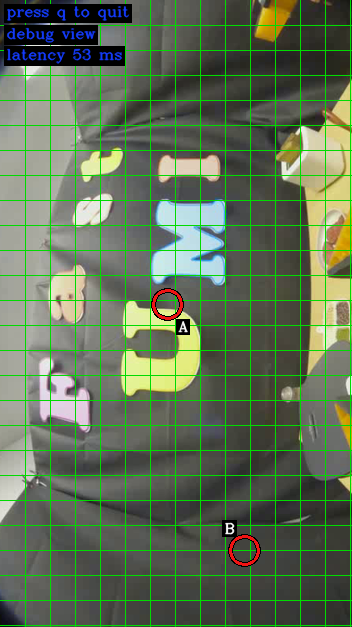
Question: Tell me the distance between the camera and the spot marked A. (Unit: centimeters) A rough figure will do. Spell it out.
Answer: Ninety-two centimetres

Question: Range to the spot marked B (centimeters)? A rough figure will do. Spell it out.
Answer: Fifty-four centimetres

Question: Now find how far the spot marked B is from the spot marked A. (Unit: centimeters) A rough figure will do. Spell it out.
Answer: Ninety-six centimetres

